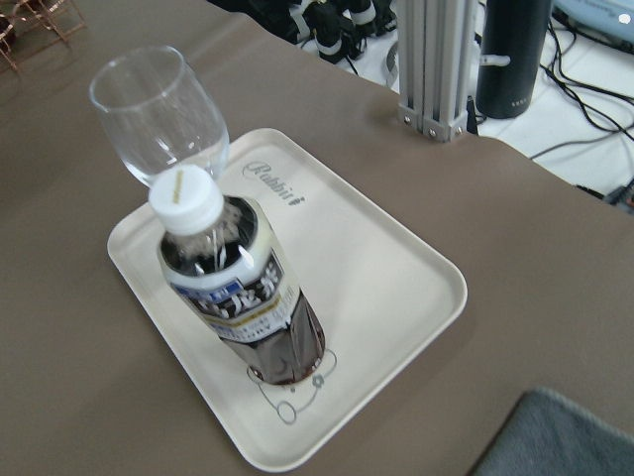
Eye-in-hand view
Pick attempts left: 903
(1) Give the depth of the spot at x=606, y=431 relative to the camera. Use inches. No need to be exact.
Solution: 12 inches
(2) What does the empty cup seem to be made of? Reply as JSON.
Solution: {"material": "clear glass or plastic"}
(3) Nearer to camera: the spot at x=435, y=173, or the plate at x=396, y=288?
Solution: the plate at x=396, y=288
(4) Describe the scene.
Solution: A cream tray printed with the word "Rabbit" sits on a brown tabletop, holding a bottle of dark liquid with a white cap. A clear, empty glass stands at the tray's corner, and a grey cloth lies at the lower right. Beyond the table edge are a metal post, a dark cylinder and some black cables on a white surface.
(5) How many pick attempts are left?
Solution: 903 pick attempts
